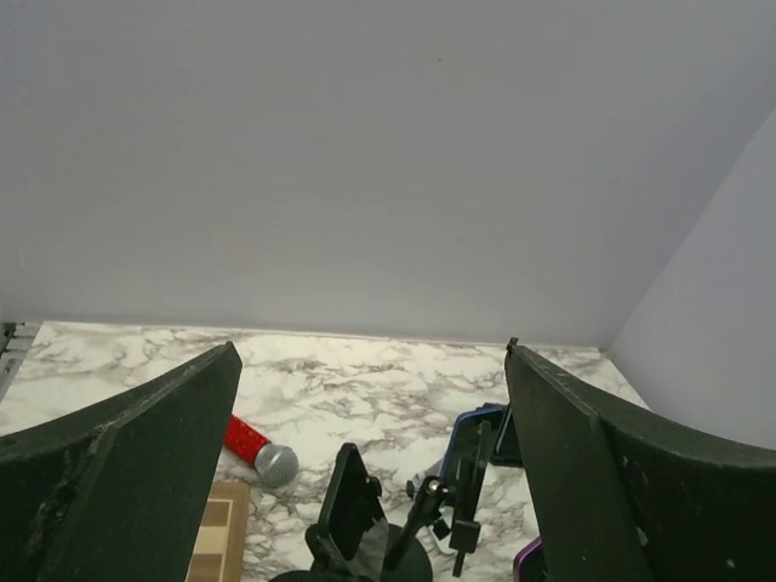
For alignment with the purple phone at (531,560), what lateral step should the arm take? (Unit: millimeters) Right by 141 millimeters
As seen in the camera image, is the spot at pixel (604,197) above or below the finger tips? Above
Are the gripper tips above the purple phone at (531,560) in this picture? Yes
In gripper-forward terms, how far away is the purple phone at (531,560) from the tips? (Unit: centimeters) 1.4 centimeters
